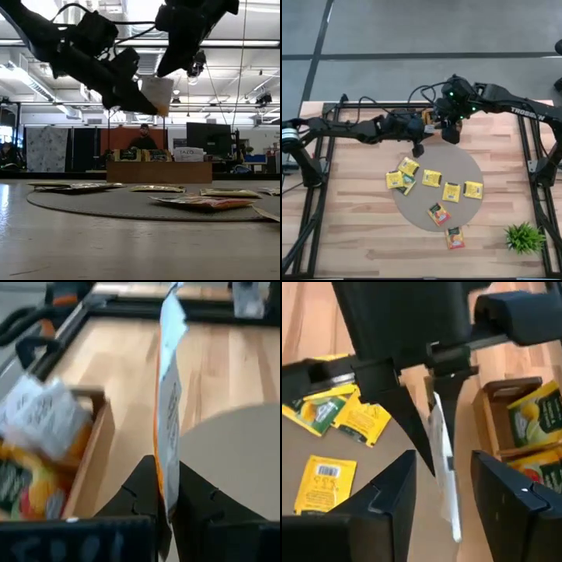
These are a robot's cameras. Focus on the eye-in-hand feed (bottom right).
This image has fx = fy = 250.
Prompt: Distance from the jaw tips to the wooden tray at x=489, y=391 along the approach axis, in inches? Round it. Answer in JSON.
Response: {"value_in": 8}

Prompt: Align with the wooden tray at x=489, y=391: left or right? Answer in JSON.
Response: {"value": "right"}

